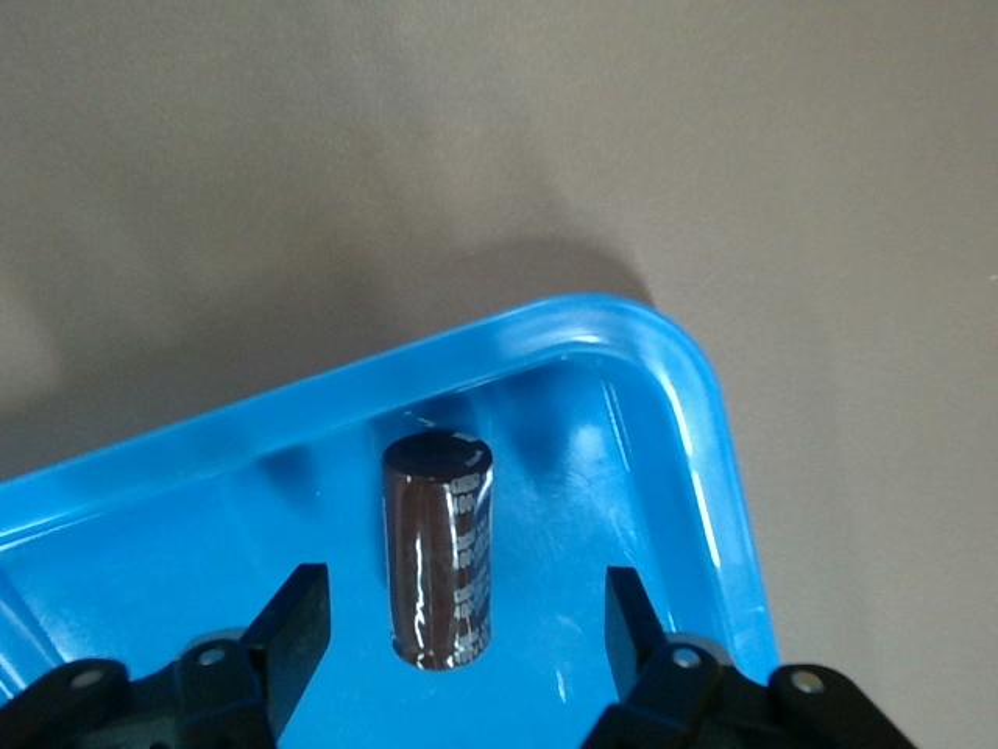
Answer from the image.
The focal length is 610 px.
the dark brown capacitor width estimate = 3 centimetres.
the dark brown capacitor longest visible dimension = 6 centimetres.
the dark brown capacitor z distance from camera = 15 centimetres.
